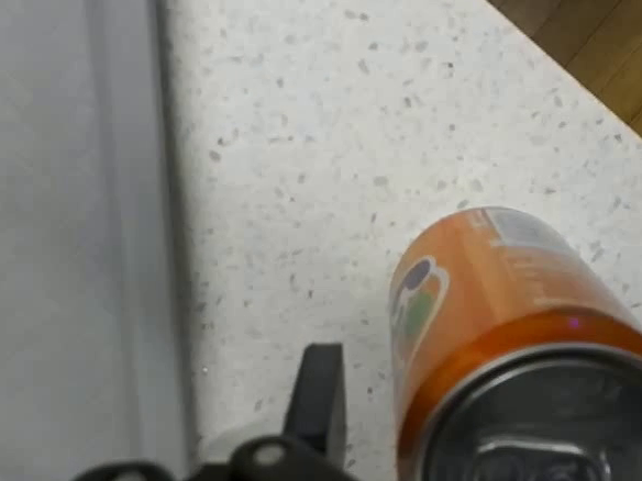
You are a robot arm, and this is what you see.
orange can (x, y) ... (x=511, y=278)
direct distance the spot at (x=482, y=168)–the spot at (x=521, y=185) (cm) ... 1.2
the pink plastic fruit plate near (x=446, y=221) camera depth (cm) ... not visible
